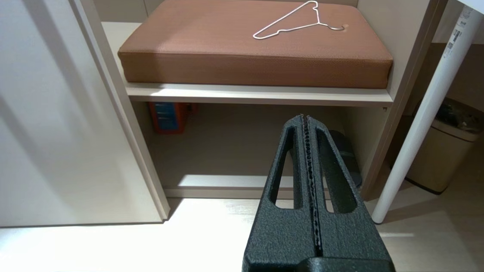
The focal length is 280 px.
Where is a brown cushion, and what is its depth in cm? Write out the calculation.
Location: (193, 49)
Edges: (127, 39), (383, 46)
Size in pixels = sqrt((383 - 127)**2 + (46 - 39)**2) = 256 px
Physical size ~ 68.3 cm
Depth = focal length * physical size / size in pixels = 280 * 68.3 / 256 = 74.7 cm
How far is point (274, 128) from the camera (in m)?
1.176
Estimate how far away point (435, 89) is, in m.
0.592
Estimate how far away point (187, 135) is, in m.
1.131
